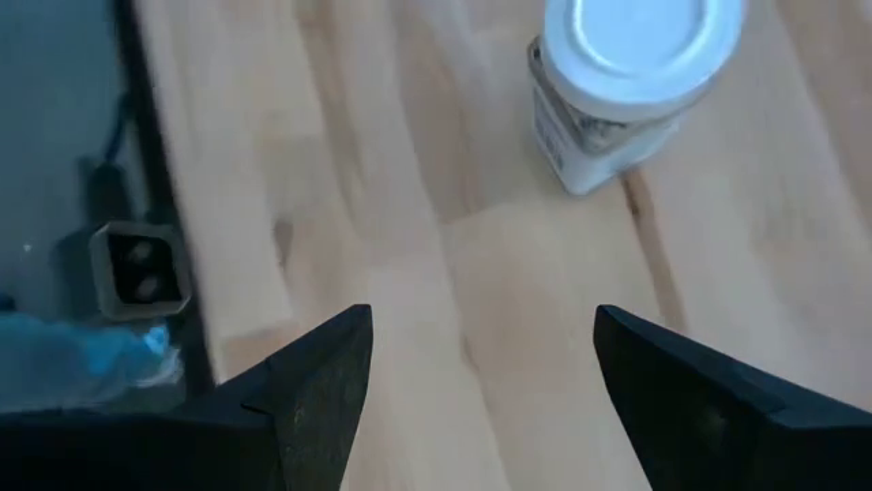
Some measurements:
- TCP correction for the white-capped spice jar at x=628, y=56: right: 0.032m and up: 0.061m
- camera range to the white-capped spice jar at x=628, y=56: 0.102m
